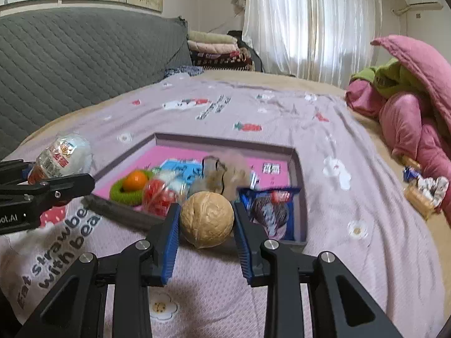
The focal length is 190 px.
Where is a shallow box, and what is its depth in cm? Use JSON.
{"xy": [296, 166], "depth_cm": 30.0}
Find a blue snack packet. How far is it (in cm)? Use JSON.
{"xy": [272, 208], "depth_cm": 17.9}
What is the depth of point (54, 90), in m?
0.574
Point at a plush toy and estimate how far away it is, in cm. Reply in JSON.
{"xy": [225, 175], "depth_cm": 20.5}
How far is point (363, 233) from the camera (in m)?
0.187
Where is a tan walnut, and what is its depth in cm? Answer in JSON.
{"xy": [206, 219], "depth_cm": 9.8}
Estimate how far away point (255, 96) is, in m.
0.739
